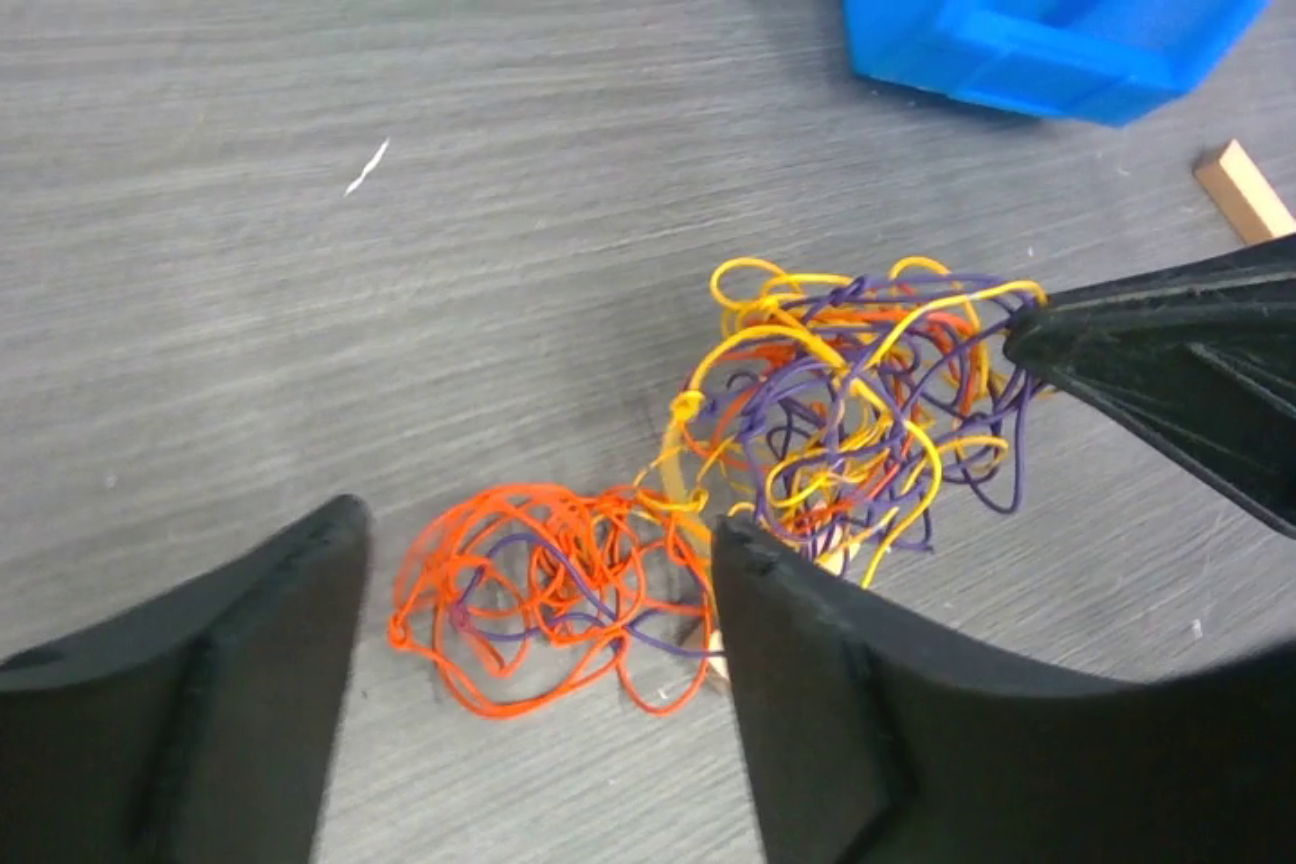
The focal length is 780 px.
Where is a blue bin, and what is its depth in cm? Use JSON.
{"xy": [1044, 58], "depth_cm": 31.4}
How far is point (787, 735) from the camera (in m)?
0.103
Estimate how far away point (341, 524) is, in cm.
13.1
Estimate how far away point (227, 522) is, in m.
0.224
